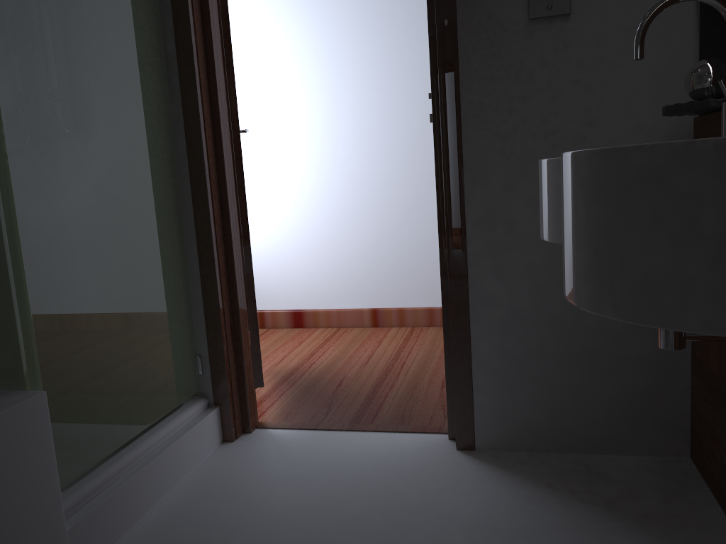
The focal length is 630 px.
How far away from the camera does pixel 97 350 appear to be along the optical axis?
160 centimetres

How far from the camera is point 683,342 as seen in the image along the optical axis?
4.23ft

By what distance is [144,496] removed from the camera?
1682 millimetres

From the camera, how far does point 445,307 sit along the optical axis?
196 centimetres

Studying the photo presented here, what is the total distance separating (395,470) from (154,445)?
0.70m

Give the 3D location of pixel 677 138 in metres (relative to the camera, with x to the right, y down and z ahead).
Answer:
(0.84, -0.36, 1.67)

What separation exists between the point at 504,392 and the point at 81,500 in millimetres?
1177

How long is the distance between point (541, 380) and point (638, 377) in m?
0.27

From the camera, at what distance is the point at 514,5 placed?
67.4 inches

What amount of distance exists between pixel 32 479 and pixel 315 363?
1.74 metres

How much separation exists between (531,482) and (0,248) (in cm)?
143

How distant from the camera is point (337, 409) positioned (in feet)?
7.71

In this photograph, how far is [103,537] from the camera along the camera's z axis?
1515mm

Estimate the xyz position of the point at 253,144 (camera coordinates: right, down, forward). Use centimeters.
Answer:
(-63, -73, 361)

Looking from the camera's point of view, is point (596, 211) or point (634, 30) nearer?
point (596, 211)

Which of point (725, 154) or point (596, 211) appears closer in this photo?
point (725, 154)

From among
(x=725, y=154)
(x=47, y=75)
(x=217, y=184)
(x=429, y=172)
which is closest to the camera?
(x=725, y=154)

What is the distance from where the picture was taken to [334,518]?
1608 millimetres

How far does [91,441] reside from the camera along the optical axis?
1573 millimetres

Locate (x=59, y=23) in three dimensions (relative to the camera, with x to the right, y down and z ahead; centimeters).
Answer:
(-73, -60, 151)

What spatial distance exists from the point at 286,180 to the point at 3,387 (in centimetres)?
237

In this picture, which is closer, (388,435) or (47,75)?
(47,75)

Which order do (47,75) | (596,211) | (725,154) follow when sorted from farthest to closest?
(47,75) > (596,211) > (725,154)
